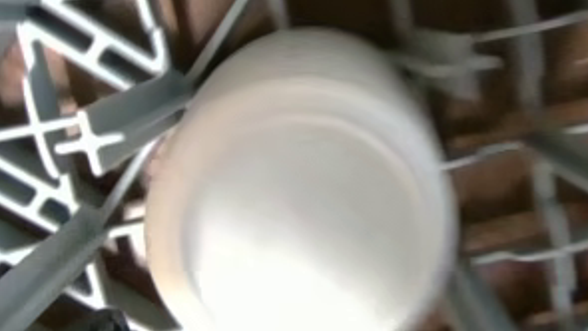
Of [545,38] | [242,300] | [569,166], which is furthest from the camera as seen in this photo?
[545,38]

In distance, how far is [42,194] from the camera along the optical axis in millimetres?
220

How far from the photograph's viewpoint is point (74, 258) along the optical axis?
0.669ft

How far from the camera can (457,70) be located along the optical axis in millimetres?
137

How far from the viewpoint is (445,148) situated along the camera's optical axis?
219 mm

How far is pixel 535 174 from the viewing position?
0.22m

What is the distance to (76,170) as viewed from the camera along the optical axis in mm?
226

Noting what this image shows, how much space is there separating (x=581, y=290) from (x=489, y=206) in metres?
0.05

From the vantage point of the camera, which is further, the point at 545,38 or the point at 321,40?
the point at 545,38

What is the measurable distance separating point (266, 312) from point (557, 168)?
10.8 cm

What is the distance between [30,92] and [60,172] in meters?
0.03

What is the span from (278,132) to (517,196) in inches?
4.93

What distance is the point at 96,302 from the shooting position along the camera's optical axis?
22.7cm

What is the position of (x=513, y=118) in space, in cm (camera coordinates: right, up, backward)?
(7.7, 1.6, -21.8)

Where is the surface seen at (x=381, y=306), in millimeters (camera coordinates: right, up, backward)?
(18, -28, -131)

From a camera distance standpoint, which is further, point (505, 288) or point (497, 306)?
point (505, 288)

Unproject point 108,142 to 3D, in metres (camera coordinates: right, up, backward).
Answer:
(-0.036, 0.005, -0.137)

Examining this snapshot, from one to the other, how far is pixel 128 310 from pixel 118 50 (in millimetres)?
85

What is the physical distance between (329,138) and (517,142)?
11.1 cm

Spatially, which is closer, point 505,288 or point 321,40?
point 321,40

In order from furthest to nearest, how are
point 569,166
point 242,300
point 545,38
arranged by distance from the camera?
1. point 545,38
2. point 569,166
3. point 242,300

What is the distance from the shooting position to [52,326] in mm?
239

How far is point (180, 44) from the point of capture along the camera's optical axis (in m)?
0.22
